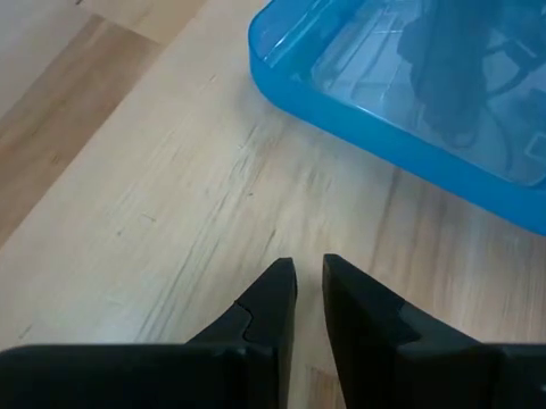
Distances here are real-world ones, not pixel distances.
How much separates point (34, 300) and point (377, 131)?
11.2 centimetres

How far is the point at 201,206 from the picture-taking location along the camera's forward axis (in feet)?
0.379

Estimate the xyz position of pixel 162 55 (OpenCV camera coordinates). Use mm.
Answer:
(-42, -56, 139)

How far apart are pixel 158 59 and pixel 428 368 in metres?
0.134

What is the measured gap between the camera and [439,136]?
0.146 m

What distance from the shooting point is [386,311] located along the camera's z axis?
0.070 m

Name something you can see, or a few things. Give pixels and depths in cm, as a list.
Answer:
- lid [439,102]: 15.4 cm

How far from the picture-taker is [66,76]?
0.414 ft

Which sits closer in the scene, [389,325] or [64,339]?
[389,325]

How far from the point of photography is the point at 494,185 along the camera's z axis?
0.121 metres

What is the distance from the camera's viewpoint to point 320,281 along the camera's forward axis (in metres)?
0.113

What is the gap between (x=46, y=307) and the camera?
0.094 m

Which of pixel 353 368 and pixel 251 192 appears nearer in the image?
pixel 353 368

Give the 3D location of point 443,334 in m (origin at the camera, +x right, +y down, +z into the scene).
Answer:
(0.028, 0.022, 0.061)

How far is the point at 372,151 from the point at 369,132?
0.010m

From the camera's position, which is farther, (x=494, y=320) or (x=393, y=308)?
(x=494, y=320)

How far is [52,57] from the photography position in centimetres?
12.8
